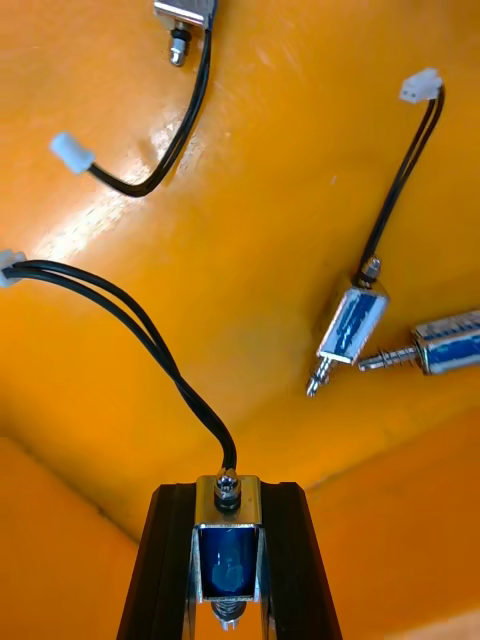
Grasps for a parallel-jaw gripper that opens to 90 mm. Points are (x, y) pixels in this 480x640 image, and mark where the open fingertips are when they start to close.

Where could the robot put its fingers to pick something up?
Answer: [[290, 313], [384, 342]]

